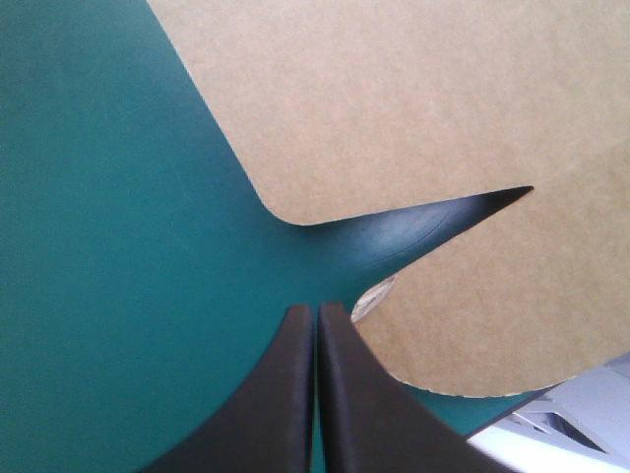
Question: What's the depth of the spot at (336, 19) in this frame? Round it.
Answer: Approximately 24 centimetres.

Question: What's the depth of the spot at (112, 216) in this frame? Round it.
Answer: Approximately 25 centimetres.

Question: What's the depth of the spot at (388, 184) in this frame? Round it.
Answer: Approximately 24 centimetres.

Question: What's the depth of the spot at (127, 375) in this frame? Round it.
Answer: Approximately 25 centimetres.

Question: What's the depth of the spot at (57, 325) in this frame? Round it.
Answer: Approximately 25 centimetres.

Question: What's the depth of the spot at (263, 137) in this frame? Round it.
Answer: Approximately 24 centimetres.

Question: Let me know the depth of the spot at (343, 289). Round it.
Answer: Approximately 24 centimetres.

